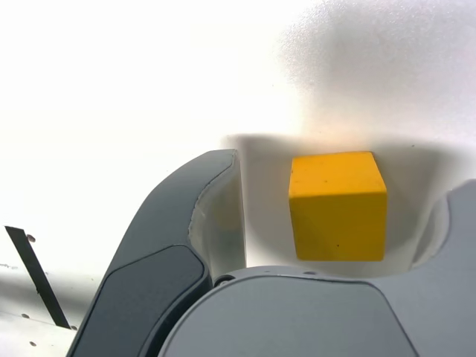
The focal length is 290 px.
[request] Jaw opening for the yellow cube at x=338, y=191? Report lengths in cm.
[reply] The yellow cube at x=338, y=191: about 3.9 cm.
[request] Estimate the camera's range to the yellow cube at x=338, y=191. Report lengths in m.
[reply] It's 0.122 m away.
